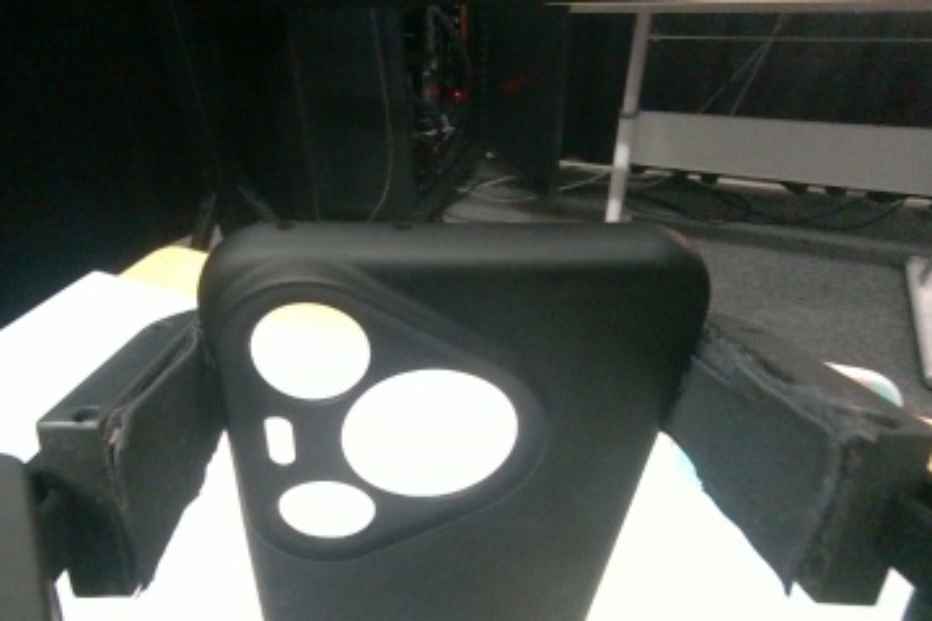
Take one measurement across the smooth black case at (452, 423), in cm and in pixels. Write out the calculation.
Physical span ≈ 6.8 cm
Opposite edges: (229, 423), (658, 423)
Apparent span = 658 - 229 = 429 px
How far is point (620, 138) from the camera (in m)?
1.513
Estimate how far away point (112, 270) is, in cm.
141.3
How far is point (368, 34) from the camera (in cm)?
134.3
